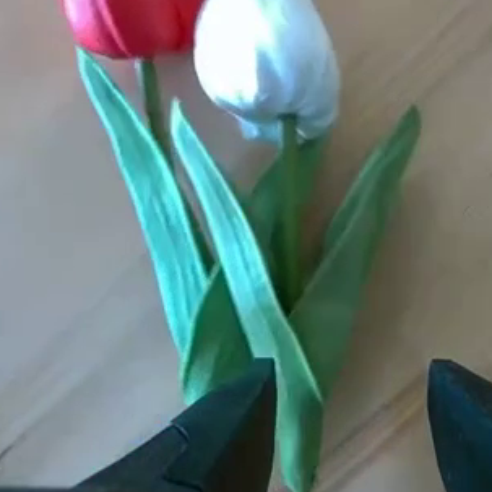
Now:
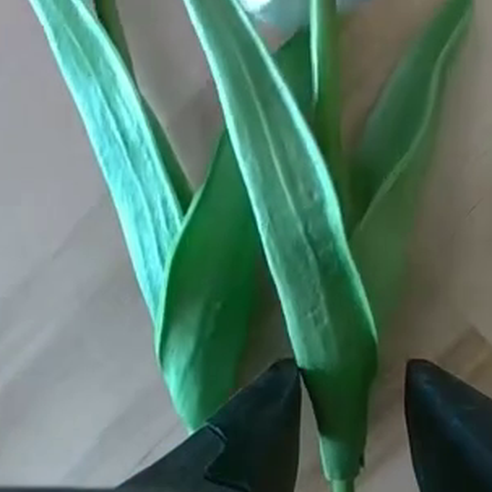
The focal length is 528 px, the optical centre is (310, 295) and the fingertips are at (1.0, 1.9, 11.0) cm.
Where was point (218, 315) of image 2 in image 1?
[233, 355]
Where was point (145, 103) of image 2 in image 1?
[183, 193]
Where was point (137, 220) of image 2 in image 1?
[171, 278]
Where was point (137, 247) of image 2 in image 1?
[169, 300]
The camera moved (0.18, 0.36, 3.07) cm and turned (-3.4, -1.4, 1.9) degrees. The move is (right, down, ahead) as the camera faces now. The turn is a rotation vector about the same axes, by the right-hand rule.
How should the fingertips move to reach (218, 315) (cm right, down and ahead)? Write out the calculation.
In image 1: (233, 355)
Lens distortion: small
With the camera's turn undone = (233, 355) rotated by (3.4, 1.4, -1.9) degrees = (248, 326)
Parallax in x = 248 - 218 = 30 px
Pixels from centre = 248 - 310 = -62 px
Depth = (focal length * move right - pixels from centre * move ahead) / parallax = (528 * 0.18 - (-62) * 3.07) / 30 = (95.04 - (-190.34)) / 30 = 285.38 / 30 = 9.5 cm
Right of the camera = (x - centre x) * depth / focal length = (218 - 310) * 9.5 / 528 = -1.7 cm
Down from the camera = (y - centre y) * depth / focal length = (315 - 295) * 9.5 / 528 = 0.4 cm
Offset = (right, down, depth) - fingertips = (-1.7, 0.4, 9.5) - (1.0, 1.9, 11.0) = (-2.7, -1.5, -1.5) cm
Between the fingers? no
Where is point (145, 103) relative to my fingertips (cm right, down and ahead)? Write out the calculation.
In image 1: (183, 193)
Lens distortion: small
With the camera's turn undone = (183, 193) rotated by (3.4, 1.4, -1.9) degrees = (191, 165)
Parallax in y = 165 - 103 = 62 px
Pixels from centre = 165 - 295 = -130 px
Depth = (focal length * move down - pixels from centre * move ahead) / parallax = (528 * 0.36 - (-130) * 3.07) / 62 = (190.08 - (-399.1)) / 62 = 589.18 / 62 = 9.5 cm
Right of the camera = (x - centre x) * depth / focal length = (145 - 310) * 9.5 / 528 = -3.0 cm
Down from the camera = (y - centre y) * depth / focal length = (103 - 295) * 9.5 / 528 = -3.5 cm
Offset = (right, down, depth) - fingertips = (-3.0, -3.5, 9.5) - (1.0, 1.9, 11.0) = (-4.0, -5.4, -1.5) cm
Between the fingers? no
